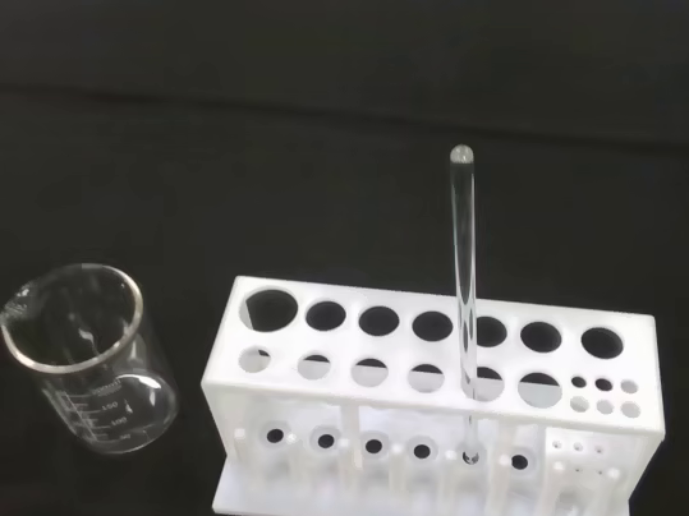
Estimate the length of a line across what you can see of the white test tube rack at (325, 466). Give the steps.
Physical size ≈ 22.5 cm
Edges: (206, 395), (661, 439)
Size in pixels = sqrt((661 - 206)^2 + (439 - 395)^2) = 457 px
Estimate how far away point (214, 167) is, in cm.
60.2
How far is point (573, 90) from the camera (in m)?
0.671
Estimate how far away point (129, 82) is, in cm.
66.3
